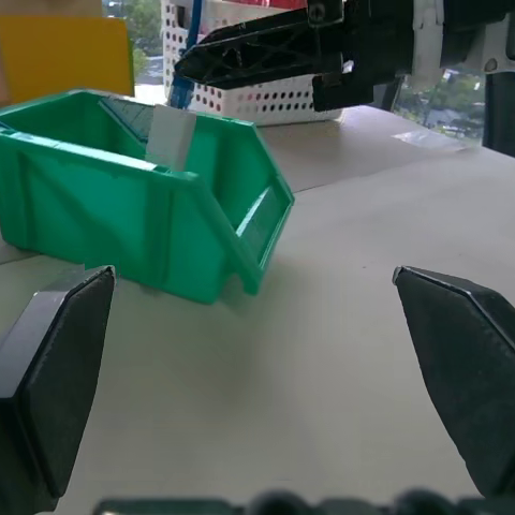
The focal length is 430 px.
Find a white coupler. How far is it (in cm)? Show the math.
Position in the image: (168, 134)
Endpoints: (149, 133), (191, 143)
Size in the image = sqrt((191 - 149)**2 + (143 - 133)**2) = 43 px
Physical size ~ 2.3 cm
Distance = focal length * physical size / size in the image = 430 * 2.3 / 43 = 23.0 cm
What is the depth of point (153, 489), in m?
0.157
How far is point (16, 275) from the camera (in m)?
0.251
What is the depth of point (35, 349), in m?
0.065
